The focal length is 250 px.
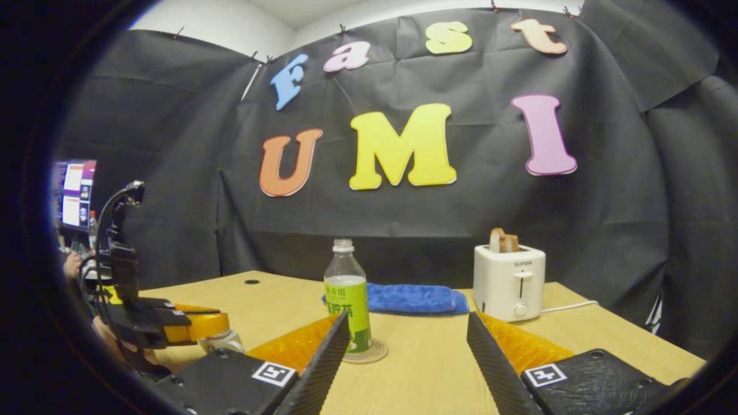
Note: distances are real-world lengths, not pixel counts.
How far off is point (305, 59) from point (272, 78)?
0.271m

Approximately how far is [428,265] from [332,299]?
17.02 inches

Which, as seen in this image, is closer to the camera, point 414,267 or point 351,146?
point 414,267

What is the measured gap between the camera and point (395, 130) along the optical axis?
2.596 feet

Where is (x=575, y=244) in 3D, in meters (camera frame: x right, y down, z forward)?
(0.566, 0.118, 0.487)

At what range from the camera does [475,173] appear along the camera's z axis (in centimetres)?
64.7

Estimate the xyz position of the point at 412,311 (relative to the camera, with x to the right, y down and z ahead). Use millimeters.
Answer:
(90, 267, 498)

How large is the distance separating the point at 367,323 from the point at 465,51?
1051 mm

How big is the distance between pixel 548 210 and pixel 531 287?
316 mm

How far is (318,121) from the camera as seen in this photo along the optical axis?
984 mm

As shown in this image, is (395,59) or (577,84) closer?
(577,84)

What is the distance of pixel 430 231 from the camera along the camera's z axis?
688 millimetres

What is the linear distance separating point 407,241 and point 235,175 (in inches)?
41.63

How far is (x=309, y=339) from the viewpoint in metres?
0.109

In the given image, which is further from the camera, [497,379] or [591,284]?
[591,284]

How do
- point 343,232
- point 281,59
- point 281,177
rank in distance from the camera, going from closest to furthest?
point 343,232, point 281,177, point 281,59

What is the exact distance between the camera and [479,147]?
651mm

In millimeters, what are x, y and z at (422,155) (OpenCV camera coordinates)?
(164, -185, 735)

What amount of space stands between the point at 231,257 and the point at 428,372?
3.967 ft

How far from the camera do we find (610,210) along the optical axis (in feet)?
1.367

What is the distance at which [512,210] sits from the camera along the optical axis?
1.909 feet

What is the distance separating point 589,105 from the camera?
455 mm

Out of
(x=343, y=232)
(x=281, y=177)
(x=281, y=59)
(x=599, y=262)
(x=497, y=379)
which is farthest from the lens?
(x=281, y=59)
